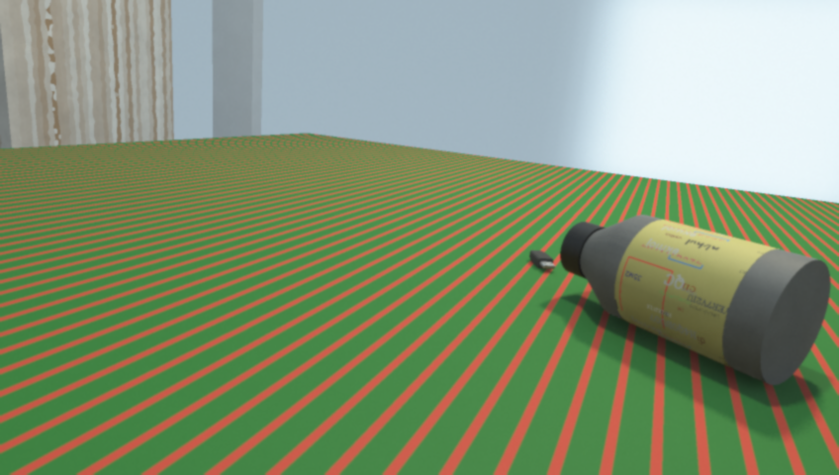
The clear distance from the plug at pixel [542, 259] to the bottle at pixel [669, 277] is 3.4 centimetres.
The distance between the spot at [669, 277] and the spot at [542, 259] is 12.1 centimetres.
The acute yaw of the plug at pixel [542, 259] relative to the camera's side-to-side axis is 83°.
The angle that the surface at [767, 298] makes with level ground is 61°.
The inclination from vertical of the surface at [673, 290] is 8°.
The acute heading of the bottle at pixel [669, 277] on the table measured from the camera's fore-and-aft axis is 35°.
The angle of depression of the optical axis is 15°.
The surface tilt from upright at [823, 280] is 0°.
